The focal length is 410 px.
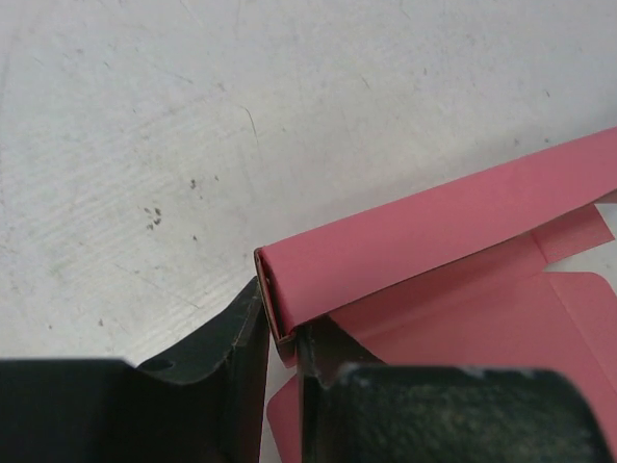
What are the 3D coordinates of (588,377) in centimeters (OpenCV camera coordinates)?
(11.7, 6.1, 17.1)

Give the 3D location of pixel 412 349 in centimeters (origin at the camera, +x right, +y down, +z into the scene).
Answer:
(4.3, 4.9, 16.9)

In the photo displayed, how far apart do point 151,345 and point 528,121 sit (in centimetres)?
23.2

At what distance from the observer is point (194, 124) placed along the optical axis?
0.22 m

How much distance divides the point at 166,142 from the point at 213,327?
5.70 inches

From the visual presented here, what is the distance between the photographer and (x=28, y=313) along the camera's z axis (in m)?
0.19

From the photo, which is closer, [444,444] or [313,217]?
[444,444]

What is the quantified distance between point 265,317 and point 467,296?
96mm

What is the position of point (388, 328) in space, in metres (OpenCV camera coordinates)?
(0.033, 0.040, 0.170)

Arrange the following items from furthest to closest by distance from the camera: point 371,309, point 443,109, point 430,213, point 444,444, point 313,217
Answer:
1. point 443,109
2. point 313,217
3. point 371,309
4. point 430,213
5. point 444,444

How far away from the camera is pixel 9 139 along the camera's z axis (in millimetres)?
206

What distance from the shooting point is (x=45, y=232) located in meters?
0.20

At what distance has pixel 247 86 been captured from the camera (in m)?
0.22

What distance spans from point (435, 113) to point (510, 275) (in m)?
0.10

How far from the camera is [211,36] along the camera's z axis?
9.07 inches

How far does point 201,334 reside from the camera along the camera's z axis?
0.09 m

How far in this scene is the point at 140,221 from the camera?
20.1cm

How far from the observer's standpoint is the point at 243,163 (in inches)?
8.38

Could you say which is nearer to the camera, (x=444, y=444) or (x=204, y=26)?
(x=444, y=444)

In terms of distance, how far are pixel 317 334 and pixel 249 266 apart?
0.11m

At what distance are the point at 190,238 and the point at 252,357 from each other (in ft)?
0.37

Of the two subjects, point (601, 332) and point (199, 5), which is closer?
point (601, 332)

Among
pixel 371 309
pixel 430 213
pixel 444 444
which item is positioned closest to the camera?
pixel 444 444
